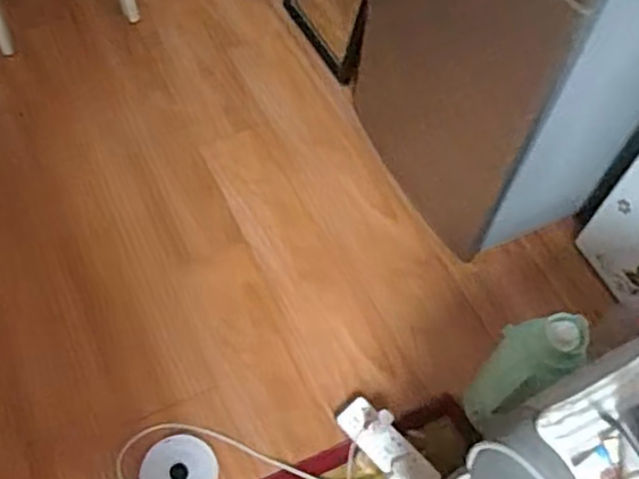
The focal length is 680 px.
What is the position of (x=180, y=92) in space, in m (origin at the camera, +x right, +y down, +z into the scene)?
(-0.384, -0.405, 1.875)

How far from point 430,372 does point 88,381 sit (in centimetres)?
72.6

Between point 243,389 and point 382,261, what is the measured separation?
1.507 feet

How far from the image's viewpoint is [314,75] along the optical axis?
6.328ft

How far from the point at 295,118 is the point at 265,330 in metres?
0.640

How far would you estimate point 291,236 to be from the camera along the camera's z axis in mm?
1656

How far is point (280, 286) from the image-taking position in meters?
1.586

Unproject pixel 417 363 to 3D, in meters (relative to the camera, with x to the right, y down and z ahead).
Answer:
(0.210, 0.266, 1.445)

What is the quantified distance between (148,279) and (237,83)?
65.3cm

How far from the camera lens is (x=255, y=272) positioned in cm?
160.2

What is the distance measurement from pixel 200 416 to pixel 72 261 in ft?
1.570

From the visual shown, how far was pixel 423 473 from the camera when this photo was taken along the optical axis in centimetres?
132.0

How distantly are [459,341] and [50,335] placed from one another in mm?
887

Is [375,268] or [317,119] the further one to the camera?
[317,119]

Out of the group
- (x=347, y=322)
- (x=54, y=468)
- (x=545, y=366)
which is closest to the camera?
(x=545, y=366)

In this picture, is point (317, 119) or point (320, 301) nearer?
point (320, 301)

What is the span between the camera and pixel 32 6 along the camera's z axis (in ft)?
6.036

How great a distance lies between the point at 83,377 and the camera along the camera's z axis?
55.93 inches

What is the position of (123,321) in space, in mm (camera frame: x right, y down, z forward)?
(-436, 183, 1491)

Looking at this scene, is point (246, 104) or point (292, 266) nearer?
point (292, 266)

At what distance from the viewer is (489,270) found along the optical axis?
175.4 centimetres

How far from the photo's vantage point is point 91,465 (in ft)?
4.375

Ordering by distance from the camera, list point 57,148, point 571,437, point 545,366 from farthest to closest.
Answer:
point 57,148, point 545,366, point 571,437
